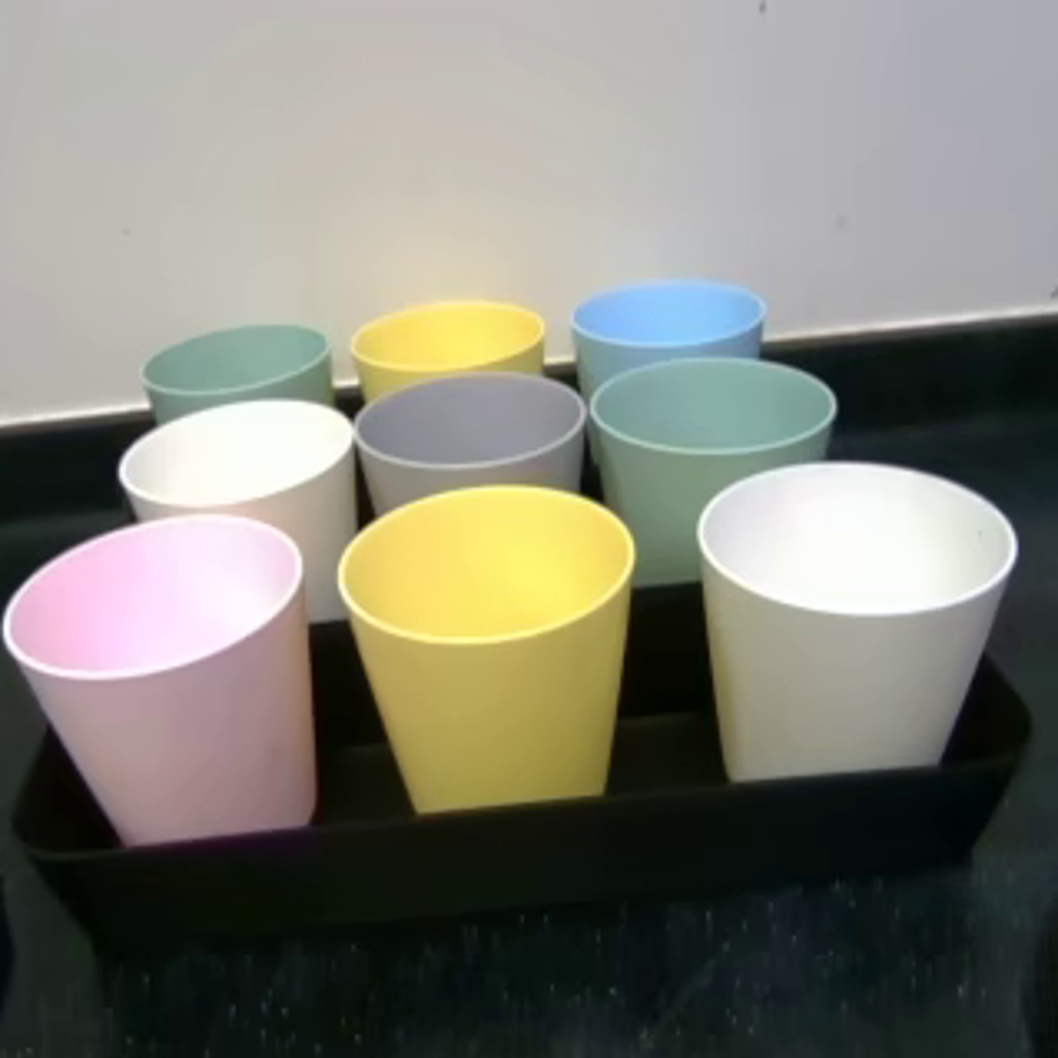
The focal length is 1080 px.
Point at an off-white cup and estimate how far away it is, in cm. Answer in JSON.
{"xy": [857, 625], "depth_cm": 24.0}
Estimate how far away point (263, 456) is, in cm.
36.2
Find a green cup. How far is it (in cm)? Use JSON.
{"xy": [714, 456], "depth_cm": 30.8}
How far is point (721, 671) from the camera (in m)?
0.281
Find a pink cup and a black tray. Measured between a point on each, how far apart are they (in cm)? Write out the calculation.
Pink cup: at (170, 678), depth: about 24.7 cm
Black tray: at (519, 860), depth: about 27.1 cm
Offset across the image: about 9.4 cm
Depth offset = 27.1 - 24.7 = 2.4 cm
Distance = sqrt(offset across the image^2 + depth offset^2) = sqrt(9.4^2 + 2.4^2) = 9.7 cm
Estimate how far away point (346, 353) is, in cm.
47.5
